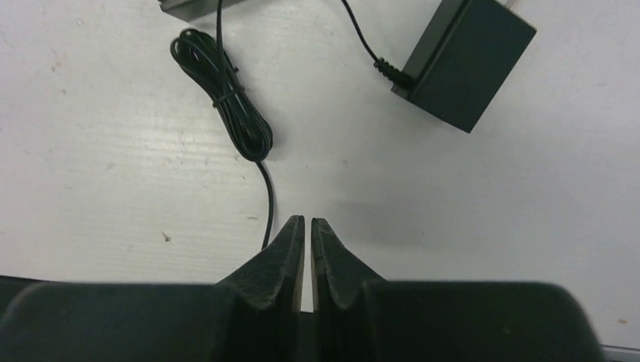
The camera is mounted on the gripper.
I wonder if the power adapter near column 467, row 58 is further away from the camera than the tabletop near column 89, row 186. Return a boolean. false
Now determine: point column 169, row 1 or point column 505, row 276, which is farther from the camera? point column 505, row 276
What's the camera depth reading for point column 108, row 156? 18.5 cm
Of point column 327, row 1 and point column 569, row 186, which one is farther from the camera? point column 569, row 186
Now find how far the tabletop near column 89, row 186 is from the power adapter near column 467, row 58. 19.6 cm
